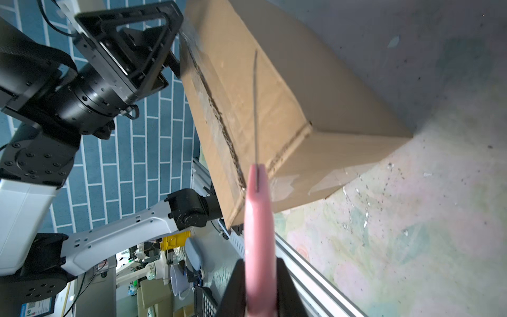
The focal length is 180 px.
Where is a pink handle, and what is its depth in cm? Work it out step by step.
Location: (259, 222)
Edges: (244, 241), (274, 240)
Size in pixels = sqrt((274 - 244)^2 + (241 - 240)^2) = 30 px
Real size ≈ 1.1 cm
Depth = focal length * real size / size in pixels = 180 * 1.1 / 30 = 6.6 cm
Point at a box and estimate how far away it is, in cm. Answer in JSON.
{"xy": [330, 129], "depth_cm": 9.8}
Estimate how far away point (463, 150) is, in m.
0.161
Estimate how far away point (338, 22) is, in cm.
24.5
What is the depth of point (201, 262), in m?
0.675
